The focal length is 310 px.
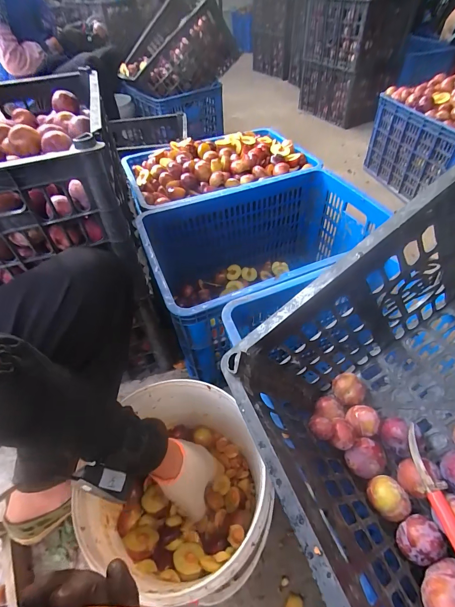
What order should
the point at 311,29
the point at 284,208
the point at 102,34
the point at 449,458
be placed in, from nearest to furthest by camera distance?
the point at 449,458 < the point at 284,208 < the point at 102,34 < the point at 311,29

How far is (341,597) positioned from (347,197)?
782 millimetres

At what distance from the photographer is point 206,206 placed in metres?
0.774

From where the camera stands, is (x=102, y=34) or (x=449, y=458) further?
(x=102, y=34)

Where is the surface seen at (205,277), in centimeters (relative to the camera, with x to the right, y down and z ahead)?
(-6.6, -7.9, 93.4)

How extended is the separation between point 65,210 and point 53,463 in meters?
0.395

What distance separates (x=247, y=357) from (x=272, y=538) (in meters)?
0.411

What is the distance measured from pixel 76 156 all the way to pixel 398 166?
1.293 m

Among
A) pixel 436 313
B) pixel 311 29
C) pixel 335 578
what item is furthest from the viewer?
pixel 311 29

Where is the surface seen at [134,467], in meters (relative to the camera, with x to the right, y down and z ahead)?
(-0.119, 0.209, 0.392)

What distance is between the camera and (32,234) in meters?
0.441

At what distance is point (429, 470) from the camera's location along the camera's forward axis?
15.25 inches

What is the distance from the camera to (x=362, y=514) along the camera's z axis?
36.6 cm

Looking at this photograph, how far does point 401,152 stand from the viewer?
1221 mm

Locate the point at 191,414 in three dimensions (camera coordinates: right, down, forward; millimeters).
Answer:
(-68, 208, 579)

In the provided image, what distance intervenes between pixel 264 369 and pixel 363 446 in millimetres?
199

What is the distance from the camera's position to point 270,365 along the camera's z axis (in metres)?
0.392

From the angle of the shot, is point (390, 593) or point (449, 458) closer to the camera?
point (390, 593)

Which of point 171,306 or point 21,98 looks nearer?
point 171,306

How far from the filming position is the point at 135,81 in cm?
129.2

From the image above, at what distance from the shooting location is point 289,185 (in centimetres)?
83.8

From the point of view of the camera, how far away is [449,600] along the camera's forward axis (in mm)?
296

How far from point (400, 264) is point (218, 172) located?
1.970 feet
